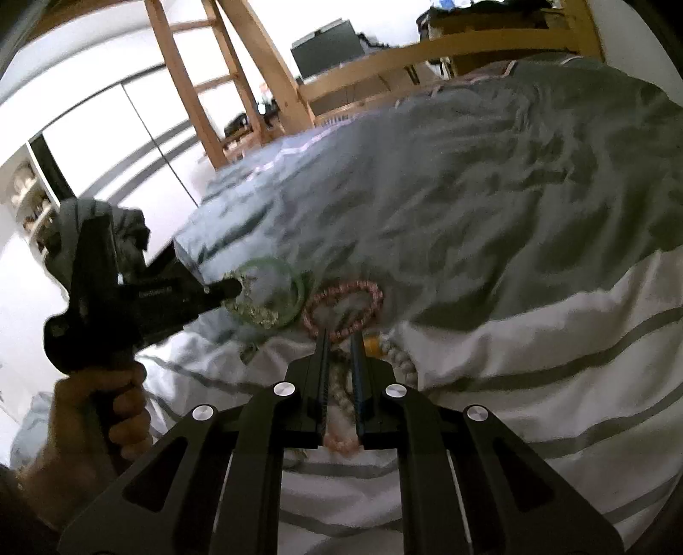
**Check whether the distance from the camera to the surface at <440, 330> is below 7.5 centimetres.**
no

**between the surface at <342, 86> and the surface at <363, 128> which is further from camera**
It's the surface at <342, 86>.

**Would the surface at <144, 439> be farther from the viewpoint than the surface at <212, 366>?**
no

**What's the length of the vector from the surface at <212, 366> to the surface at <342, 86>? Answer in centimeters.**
It comes to 88.7 centimetres.

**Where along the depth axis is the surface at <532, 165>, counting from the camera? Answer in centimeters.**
Roughly 21.2 centimetres from the viewpoint.

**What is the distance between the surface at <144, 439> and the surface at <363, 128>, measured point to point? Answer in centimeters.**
~55.7 centimetres

